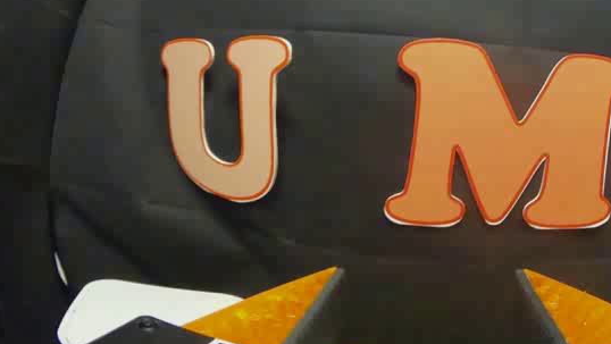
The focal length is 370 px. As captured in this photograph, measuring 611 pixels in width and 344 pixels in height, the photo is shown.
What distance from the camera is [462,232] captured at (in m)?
0.55

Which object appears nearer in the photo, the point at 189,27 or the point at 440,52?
the point at 440,52

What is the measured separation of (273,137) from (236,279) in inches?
13.64

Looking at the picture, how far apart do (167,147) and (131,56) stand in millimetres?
255

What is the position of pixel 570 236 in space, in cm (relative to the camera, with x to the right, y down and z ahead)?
(42.9, 15.3, 49.3)

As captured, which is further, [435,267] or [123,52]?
[123,52]

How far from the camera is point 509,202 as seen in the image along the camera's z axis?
1.633ft

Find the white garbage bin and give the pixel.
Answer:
[119,309]

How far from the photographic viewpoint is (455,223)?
1.773 ft

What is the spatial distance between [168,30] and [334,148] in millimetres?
479

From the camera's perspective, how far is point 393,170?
560mm

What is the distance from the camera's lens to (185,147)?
0.69 metres

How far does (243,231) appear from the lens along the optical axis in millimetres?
673

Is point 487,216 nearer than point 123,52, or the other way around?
point 487,216

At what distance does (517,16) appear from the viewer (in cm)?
45.8

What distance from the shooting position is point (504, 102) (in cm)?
46.6

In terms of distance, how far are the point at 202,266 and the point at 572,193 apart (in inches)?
28.04

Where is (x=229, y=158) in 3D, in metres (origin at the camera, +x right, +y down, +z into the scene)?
(-0.142, -0.023, 0.673)
